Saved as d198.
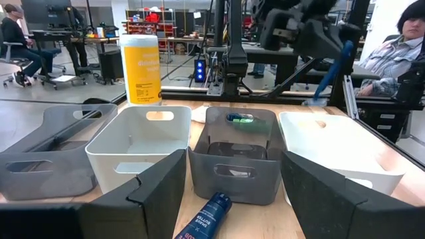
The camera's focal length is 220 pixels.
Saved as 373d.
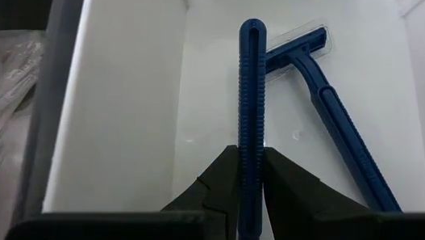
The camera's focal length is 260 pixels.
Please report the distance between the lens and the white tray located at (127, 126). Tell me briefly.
About 92 mm from the camera.

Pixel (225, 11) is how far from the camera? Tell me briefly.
Close to 141 mm.

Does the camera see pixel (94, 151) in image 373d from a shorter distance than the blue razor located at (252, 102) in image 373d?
Yep.

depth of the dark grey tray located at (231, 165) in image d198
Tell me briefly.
About 292 mm from the camera.

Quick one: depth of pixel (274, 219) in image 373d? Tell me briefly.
Maybe 86 mm.

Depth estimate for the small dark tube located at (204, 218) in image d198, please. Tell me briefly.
About 266 mm.

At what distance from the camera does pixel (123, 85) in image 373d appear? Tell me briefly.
Estimated at 90 mm.

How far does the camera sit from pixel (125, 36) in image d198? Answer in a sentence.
I'd say 566 mm.

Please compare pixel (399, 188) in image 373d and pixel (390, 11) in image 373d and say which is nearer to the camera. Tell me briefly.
Pixel (399, 188) in image 373d, I think.

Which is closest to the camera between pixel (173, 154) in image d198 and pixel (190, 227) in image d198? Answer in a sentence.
Pixel (173, 154) in image d198 is closer.

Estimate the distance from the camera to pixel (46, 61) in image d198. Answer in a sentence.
It's 3289 mm away.

